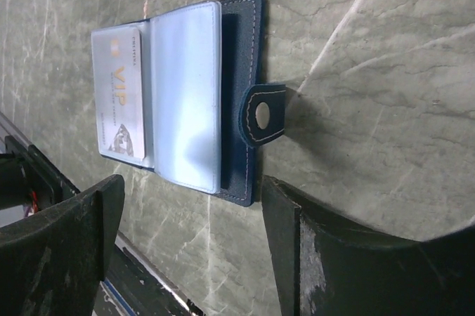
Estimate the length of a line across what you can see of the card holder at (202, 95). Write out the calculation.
Real size ≈ 9.6 cm
Opposite edges: (184, 7), (196, 190)
Size in pixels = √((196 - 184)² + (190 - 7)²) = 183 px
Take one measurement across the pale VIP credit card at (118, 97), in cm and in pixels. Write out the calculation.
Real size ≈ 8.8 cm
Opposite edges: (116, 29), (120, 153)
Size in pixels = √((120 - 116)² + (153 - 29)²) = 124 px
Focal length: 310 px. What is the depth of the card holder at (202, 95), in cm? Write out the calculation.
Distance = focal length × real size / size in pixels = 310 × 9.6 / 183 = 16.3 cm
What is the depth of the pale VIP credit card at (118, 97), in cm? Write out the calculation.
Distance = focal length × real size / size in pixels = 310 × 8.8 / 124 = 22.0 cm
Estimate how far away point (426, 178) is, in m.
0.106
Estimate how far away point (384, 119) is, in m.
0.113
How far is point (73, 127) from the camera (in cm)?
31.2
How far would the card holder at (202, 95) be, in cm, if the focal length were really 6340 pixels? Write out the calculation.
Distance = focal length × real size / size in pixels = 6340 × 9.6 / 183 = 332.6 cm
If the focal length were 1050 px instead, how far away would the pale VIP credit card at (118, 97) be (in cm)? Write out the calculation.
Distance = focal length × real size / size in pixels = 1050 × 8.8 / 124 = 74.5 cm
